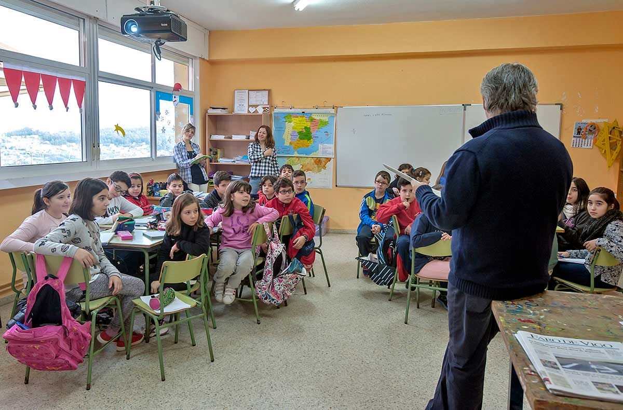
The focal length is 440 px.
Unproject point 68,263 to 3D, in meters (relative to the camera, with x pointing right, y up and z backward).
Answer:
(-1.30, -0.31, -2.36)

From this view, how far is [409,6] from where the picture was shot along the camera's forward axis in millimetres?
5328

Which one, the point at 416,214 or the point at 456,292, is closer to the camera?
the point at 456,292

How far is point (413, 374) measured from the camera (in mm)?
2635

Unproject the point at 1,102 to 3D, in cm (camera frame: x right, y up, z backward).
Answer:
(-262, 87, -372)

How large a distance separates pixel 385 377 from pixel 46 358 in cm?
181

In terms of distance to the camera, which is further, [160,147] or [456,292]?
[160,147]

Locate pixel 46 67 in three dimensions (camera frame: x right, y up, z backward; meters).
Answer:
(-2.45, 1.27, -4.08)

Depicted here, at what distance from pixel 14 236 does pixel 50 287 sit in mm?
697

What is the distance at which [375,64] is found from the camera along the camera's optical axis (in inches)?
253

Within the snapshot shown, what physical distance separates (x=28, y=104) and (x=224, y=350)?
2.92m

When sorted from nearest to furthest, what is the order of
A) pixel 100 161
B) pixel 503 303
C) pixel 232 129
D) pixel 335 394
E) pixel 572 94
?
pixel 503 303
pixel 335 394
pixel 100 161
pixel 572 94
pixel 232 129

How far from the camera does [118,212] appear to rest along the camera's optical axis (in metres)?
3.82

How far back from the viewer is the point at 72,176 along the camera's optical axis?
4.34 metres

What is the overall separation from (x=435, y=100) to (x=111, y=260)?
4742mm

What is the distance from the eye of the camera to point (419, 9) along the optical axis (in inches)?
215

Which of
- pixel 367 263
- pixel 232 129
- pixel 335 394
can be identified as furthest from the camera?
pixel 232 129

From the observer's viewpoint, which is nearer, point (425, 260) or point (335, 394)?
point (335, 394)

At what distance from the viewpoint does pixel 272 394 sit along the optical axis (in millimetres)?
2389

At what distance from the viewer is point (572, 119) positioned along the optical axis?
5891 millimetres

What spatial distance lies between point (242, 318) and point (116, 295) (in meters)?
1.05

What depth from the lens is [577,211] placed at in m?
3.70

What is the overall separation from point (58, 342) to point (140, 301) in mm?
541
